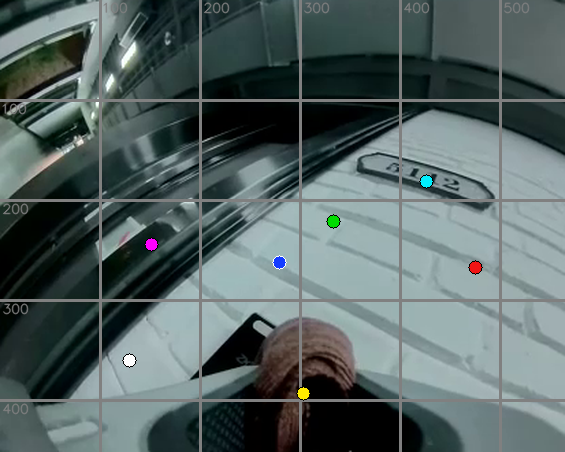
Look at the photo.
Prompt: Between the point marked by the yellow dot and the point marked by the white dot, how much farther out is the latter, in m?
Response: Around 0.103m.

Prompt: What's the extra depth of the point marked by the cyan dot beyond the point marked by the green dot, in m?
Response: Around 0.043m.

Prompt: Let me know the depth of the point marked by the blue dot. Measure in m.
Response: Around 0.232m.

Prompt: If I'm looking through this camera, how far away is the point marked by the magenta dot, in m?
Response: Around 0.233m.

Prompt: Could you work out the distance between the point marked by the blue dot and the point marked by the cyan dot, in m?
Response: Around 0.300m.

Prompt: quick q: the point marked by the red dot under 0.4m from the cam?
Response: Yes.

